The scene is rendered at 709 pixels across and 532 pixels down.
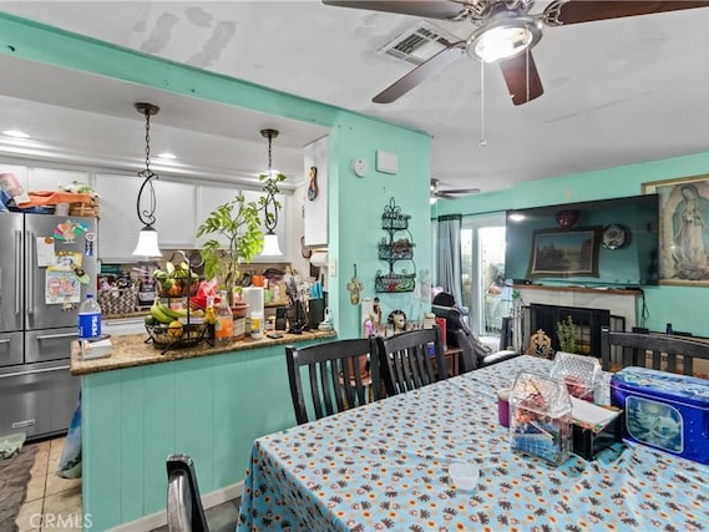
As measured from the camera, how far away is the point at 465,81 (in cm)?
206

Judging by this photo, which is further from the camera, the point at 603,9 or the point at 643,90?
the point at 643,90

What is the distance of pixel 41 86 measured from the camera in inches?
68.8

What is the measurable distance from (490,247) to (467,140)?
112 inches

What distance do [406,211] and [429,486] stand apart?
2152mm

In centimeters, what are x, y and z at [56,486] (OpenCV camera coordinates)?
(-179, 132, 205)

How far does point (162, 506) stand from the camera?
5.83 ft

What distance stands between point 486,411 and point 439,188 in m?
3.98

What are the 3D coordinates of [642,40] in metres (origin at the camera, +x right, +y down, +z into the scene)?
(1.36, -1.07, 1.71)

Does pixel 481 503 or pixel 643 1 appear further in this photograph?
pixel 643 1

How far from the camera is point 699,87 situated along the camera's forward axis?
219 cm

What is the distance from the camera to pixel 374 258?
2.61 m

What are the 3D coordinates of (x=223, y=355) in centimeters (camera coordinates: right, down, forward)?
(-74, 51, 196)

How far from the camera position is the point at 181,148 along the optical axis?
132 inches

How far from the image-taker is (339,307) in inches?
95.2

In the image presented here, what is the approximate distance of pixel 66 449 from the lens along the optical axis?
200 centimetres

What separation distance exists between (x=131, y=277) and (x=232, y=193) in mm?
1463

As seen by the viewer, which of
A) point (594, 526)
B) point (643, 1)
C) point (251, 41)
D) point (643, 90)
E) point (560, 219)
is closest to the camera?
point (594, 526)

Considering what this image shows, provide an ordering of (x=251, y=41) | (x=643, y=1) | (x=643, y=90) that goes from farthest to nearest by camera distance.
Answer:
1. (x=643, y=90)
2. (x=251, y=41)
3. (x=643, y=1)

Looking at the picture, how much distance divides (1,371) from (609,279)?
5.61m

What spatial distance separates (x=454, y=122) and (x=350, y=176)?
3.00 feet

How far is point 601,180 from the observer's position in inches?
161

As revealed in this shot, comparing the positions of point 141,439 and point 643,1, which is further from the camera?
point 141,439
